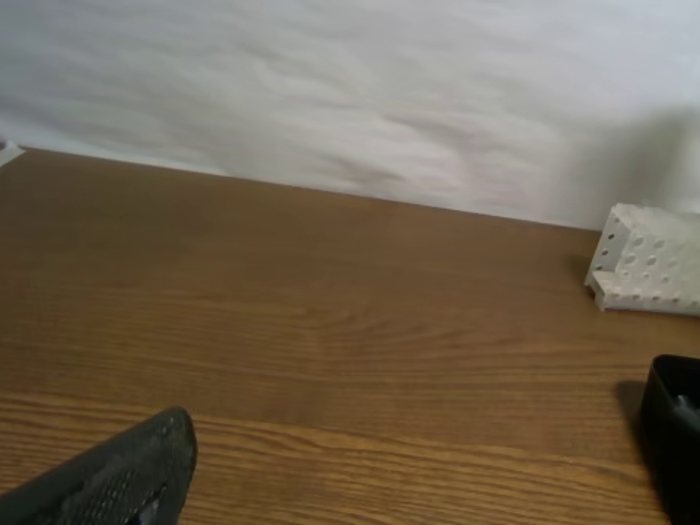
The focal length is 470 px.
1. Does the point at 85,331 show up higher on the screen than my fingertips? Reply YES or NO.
YES.
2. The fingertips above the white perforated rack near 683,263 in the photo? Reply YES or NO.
NO.
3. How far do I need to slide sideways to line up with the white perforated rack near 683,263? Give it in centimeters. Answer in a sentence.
To line the gripper up with the white perforated rack near 683,263, it needs to move 23.2 centimeters to the right.
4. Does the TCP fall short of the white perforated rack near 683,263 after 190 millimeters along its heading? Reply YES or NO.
YES
